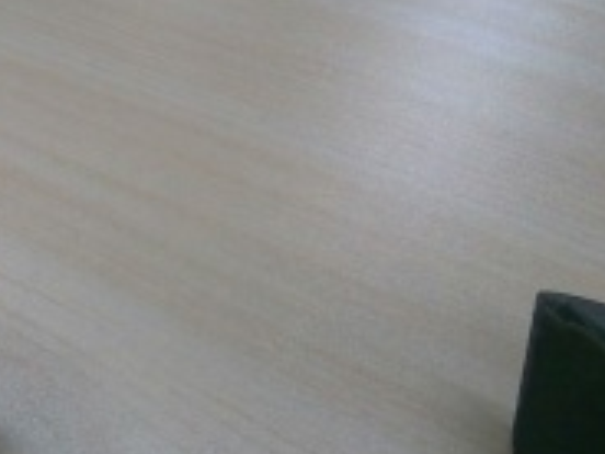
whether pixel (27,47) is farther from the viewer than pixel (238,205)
Yes
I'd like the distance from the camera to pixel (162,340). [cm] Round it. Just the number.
11
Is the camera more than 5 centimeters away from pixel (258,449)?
Yes
